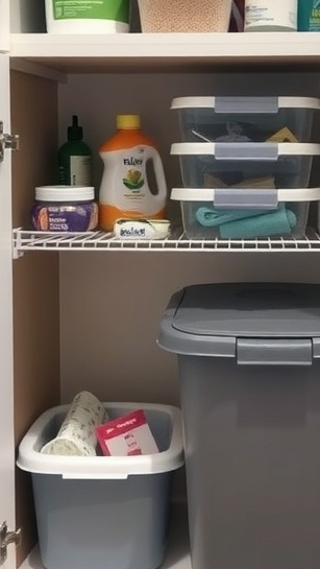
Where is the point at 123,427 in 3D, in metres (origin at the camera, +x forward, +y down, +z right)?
(1.67, 0.25, -0.06)

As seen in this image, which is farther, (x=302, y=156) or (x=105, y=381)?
(x=105, y=381)

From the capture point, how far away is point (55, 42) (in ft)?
4.88

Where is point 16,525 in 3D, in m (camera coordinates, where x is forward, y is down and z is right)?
(1.56, 0.39, -0.23)

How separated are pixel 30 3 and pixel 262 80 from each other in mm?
477

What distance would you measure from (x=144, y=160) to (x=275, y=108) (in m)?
0.28

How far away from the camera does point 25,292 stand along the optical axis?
1653 millimetres

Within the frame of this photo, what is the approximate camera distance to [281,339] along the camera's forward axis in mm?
1426

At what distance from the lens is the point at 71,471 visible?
1.57m

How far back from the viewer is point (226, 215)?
1.53 meters

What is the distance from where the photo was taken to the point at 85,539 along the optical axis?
5.30ft

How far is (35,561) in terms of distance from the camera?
5.55 ft

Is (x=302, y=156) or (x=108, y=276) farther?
(x=108, y=276)

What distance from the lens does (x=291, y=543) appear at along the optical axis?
1.50 meters

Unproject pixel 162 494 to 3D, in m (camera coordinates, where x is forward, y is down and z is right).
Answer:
(1.63, 0.36, 0.00)

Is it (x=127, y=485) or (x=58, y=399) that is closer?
(x=127, y=485)

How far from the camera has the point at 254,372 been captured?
1.44 metres

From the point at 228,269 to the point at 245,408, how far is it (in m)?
0.48

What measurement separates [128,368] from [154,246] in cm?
48

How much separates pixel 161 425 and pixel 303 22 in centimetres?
79

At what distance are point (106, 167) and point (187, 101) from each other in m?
0.22
